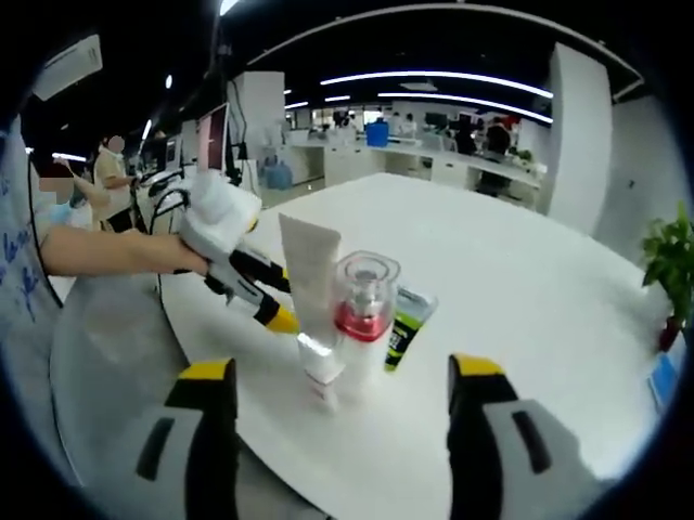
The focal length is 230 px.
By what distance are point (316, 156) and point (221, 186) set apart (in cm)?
399.4

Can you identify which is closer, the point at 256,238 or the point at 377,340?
the point at 377,340

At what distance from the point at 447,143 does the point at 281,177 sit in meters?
2.690

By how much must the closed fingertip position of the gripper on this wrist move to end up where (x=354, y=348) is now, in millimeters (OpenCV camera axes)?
(-3, 10, 29)

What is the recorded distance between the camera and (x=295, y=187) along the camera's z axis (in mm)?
3557

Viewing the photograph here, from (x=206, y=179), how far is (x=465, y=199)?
0.904 meters

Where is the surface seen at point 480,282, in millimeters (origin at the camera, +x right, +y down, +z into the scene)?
(261, 45, 372)

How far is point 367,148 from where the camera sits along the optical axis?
2509 millimetres

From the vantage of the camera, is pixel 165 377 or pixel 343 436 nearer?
pixel 343 436

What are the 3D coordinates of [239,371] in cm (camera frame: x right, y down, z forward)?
(-13.0, 14.2, 23.9)

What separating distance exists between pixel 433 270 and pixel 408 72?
5.144m

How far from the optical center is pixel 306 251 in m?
0.158

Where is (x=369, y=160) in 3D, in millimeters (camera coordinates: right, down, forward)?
(322, -1180, 2563)

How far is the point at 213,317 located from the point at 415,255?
0.402m

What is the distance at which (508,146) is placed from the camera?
8.571 ft

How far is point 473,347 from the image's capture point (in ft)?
0.841

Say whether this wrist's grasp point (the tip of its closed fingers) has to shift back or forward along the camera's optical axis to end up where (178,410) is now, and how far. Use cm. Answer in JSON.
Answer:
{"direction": "back", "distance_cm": 7.6}

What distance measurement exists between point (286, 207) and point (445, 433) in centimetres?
71.7

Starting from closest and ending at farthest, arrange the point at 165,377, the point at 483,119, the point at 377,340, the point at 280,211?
the point at 377,340 < the point at 165,377 < the point at 280,211 < the point at 483,119

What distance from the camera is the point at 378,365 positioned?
186mm

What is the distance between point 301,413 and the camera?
199 millimetres

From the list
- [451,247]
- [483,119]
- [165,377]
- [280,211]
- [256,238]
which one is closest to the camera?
[165,377]

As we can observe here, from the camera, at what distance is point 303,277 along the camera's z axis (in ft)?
0.556

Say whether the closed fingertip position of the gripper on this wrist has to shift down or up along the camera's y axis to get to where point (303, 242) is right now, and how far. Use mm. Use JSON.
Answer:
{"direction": "up", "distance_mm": 67}

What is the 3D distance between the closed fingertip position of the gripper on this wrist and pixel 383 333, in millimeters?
33

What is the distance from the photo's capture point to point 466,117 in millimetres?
3407

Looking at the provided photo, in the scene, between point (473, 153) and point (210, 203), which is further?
point (473, 153)
